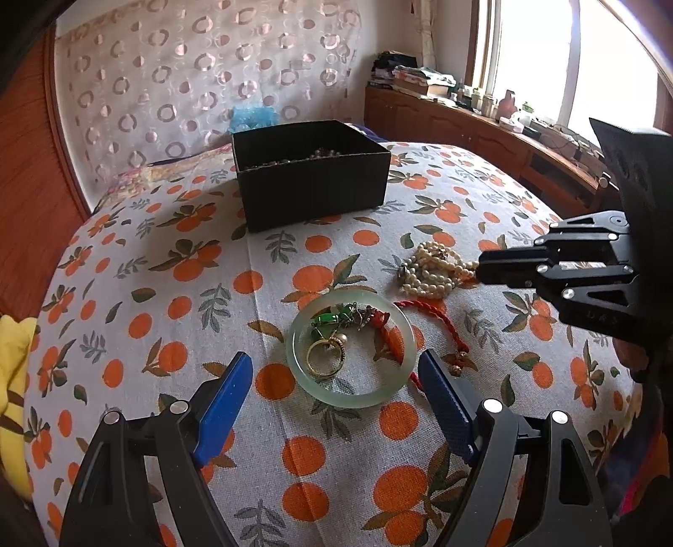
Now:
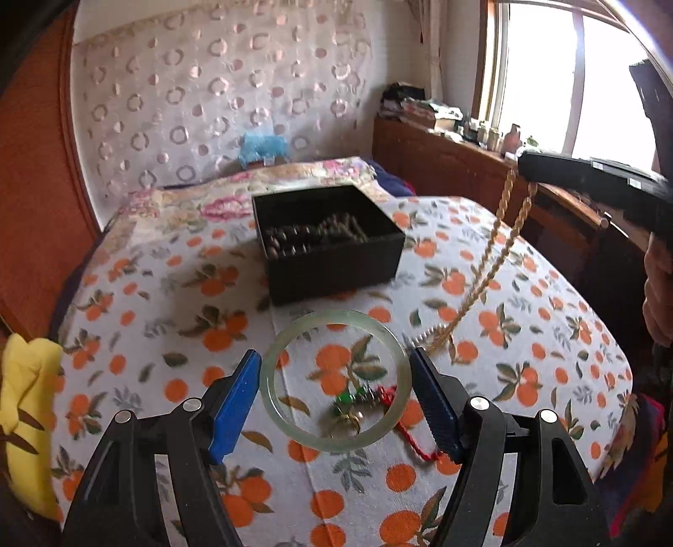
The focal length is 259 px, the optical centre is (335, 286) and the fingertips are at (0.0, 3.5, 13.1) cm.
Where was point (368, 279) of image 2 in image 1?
[353, 202]
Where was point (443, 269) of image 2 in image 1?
[435, 199]
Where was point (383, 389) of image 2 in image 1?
[374, 309]
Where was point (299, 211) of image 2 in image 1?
[280, 147]
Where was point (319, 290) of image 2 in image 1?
[300, 214]
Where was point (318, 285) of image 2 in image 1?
[298, 205]
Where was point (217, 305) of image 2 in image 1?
[191, 238]
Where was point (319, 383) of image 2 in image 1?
[295, 305]
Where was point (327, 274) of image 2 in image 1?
[307, 193]
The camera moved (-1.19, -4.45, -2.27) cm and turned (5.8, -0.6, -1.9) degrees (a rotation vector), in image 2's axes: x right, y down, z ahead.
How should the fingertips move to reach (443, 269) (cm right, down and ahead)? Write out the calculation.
Same point in image 1: (435, 199)
Lens distortion: too large to triangulate
Depth: about 28.9 cm
Right of the camera: about 12.8 cm
Down from the camera: about -2.1 cm
From the fingertips = (right, down, depth) - fingertips = (12.8, -2.1, 28.9) - (0.0, 3.5, 13.1) = (12.8, -5.6, 15.8) cm
Is that point where the fingertips would close? no
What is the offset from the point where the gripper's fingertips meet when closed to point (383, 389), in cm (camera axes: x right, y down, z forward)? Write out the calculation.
Same point in image 1: (374, 309)
Lens distortion: too large to triangulate
Depth: about 17.5 cm
Right of the camera: about 3.5 cm
Down from the camera: about 7.5 cm
From the fingertips = (right, down, depth) - fingertips = (3.5, 7.5, 17.5) - (0.0, 3.5, 13.1) = (3.5, 4.0, 4.4) cm
Is that point where the fingertips would close? no
